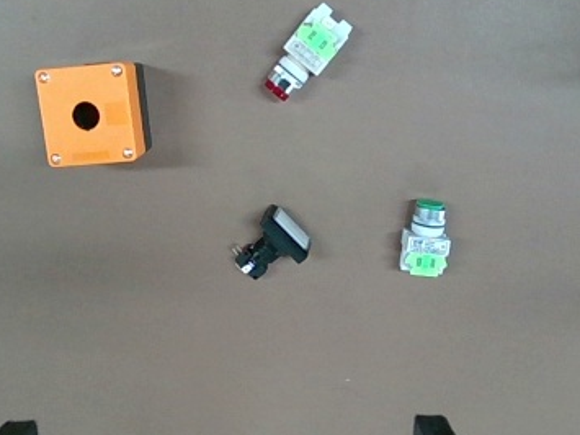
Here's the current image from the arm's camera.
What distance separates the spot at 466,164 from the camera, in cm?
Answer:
56.3 centimetres
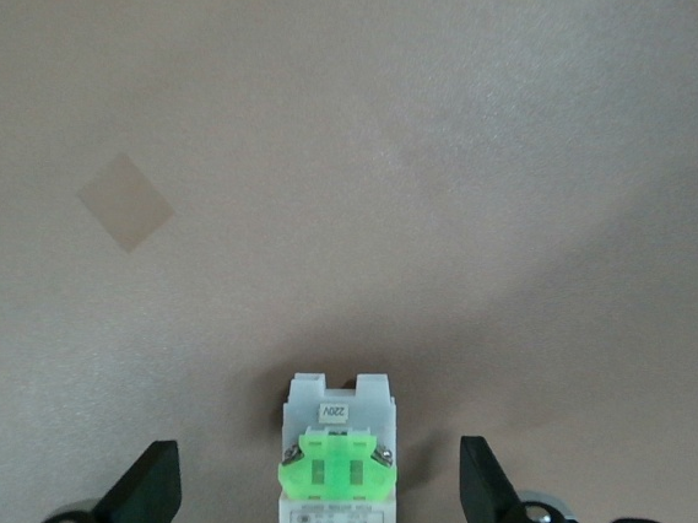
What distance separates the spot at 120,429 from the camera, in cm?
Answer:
17.3 centimetres
